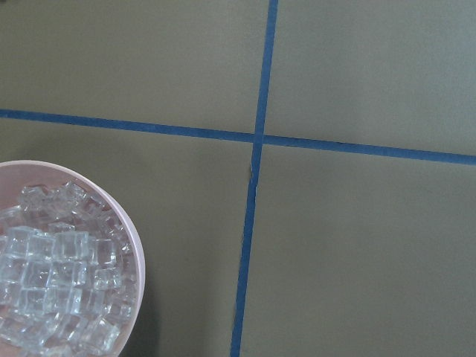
- the ice at pixel (35, 275) distance from viewpoint: 31.7 centimeters
- the ice at pixel (35, 275) width (real): 2.2 centimeters
- distance the pink bowl at pixel (25, 172) to the ice at pixel (35, 275): 9.5 centimeters
